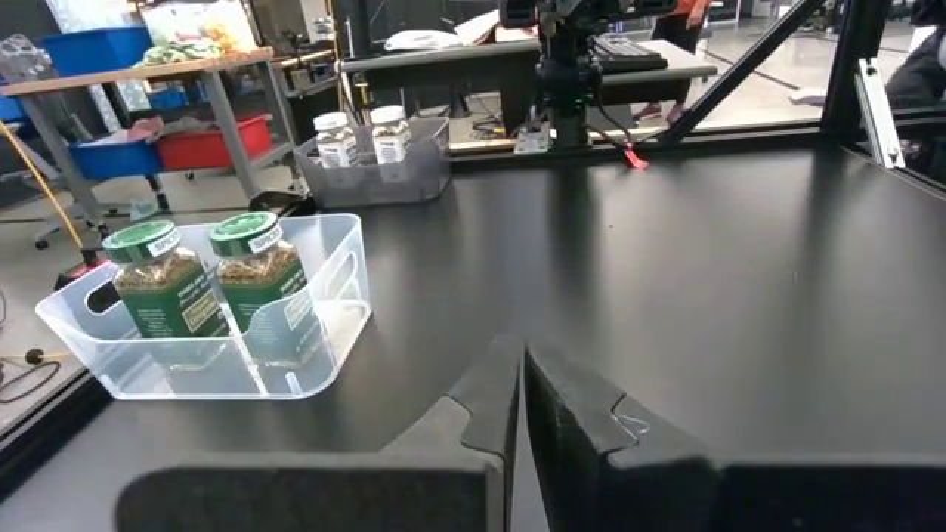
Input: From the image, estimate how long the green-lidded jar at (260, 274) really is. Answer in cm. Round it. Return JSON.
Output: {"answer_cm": 11}
